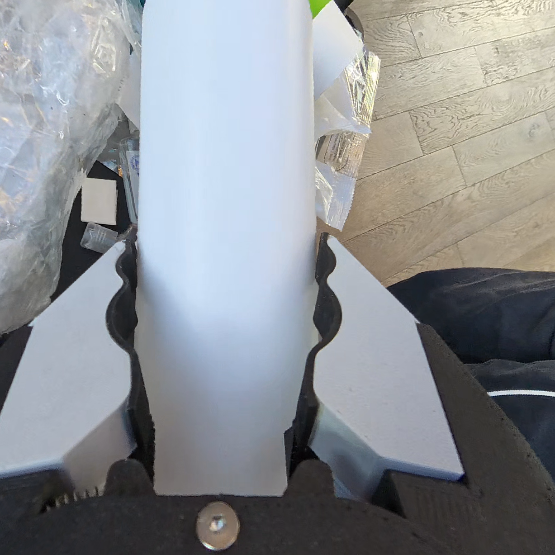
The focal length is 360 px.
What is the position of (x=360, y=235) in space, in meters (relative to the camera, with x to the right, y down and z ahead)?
(0.248, -0.139, 1.203)

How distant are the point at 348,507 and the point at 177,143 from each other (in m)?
0.103

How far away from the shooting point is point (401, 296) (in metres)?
0.497

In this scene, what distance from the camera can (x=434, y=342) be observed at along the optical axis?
0.298 feet

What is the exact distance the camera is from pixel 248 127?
0.111 metres

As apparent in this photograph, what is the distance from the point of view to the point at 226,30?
110 millimetres

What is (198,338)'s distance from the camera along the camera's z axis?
0.366 feet

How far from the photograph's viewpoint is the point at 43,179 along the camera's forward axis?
15.1 cm

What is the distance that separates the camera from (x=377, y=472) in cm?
6.5

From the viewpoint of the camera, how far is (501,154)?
1.548m

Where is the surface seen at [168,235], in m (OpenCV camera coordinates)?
(-0.036, -0.014, 0.112)

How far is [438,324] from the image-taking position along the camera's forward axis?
1.445ft

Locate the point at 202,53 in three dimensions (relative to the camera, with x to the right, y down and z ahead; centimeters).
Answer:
(-2.4, -7.0, 10.9)
